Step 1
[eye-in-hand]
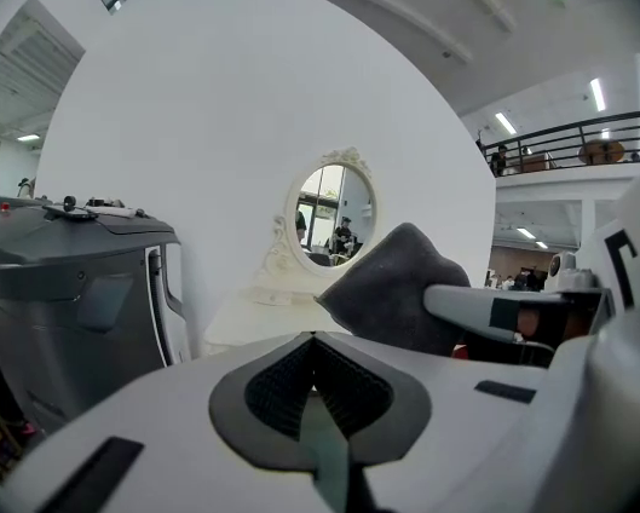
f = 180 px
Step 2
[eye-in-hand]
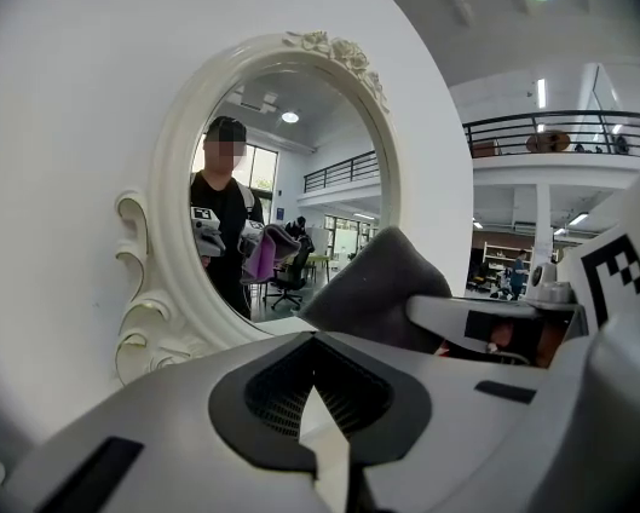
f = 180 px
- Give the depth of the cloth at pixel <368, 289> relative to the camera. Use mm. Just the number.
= 160
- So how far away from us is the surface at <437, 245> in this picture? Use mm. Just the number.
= 673
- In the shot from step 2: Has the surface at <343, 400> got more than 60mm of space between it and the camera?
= yes
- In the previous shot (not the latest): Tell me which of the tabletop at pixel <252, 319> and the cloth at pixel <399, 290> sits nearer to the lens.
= cloth
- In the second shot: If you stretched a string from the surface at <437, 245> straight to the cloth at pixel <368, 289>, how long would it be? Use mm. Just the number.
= 674
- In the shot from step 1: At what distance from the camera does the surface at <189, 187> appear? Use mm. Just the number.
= 739
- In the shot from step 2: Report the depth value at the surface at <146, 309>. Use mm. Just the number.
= 170
